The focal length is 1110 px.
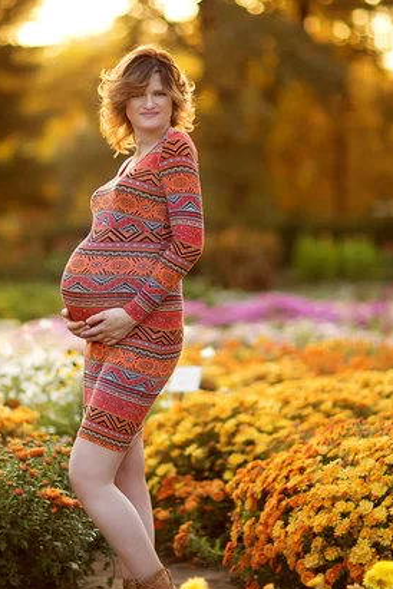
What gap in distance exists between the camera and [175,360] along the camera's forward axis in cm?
332

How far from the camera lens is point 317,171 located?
99.3ft

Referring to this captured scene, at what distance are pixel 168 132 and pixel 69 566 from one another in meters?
1.67

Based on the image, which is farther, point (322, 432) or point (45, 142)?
point (45, 142)

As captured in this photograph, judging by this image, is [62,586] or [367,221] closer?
[62,586]

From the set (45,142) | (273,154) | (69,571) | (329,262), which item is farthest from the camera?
(45,142)

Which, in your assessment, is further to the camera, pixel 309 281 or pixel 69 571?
pixel 309 281

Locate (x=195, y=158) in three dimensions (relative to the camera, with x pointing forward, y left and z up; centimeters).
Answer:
(331, 0, 41)

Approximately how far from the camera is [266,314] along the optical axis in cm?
1168

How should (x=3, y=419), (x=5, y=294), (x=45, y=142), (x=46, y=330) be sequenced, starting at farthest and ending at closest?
(x=45, y=142), (x=5, y=294), (x=46, y=330), (x=3, y=419)

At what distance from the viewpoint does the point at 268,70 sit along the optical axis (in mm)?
23618

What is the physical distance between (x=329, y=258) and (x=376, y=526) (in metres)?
13.6

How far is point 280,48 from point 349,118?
917 centimetres

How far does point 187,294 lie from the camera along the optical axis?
1352 cm

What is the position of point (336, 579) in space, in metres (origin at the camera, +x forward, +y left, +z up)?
(3.79, -0.48, -0.97)

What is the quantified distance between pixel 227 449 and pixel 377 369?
6.78 feet

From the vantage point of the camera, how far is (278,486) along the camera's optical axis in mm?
4036

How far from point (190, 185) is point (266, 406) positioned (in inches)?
83.4

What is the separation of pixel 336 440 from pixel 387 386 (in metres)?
1.13

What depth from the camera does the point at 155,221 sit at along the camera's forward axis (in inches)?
130

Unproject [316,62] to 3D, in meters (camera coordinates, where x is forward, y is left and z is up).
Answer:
(21.54, -2.32, 4.51)

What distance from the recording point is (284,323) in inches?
442

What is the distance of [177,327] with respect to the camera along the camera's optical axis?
330cm
